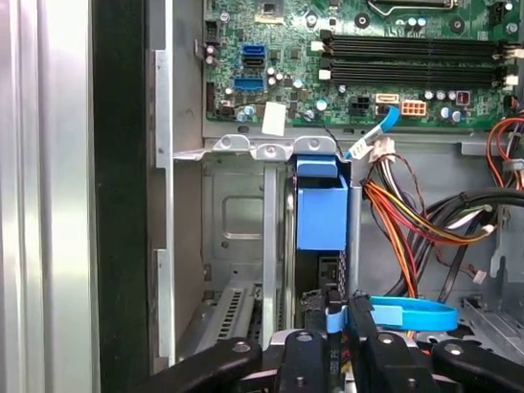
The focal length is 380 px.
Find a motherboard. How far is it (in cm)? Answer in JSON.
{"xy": [339, 28], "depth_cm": 29.3}
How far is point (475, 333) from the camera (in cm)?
28.0
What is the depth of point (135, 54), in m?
0.137
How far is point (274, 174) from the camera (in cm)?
16.1
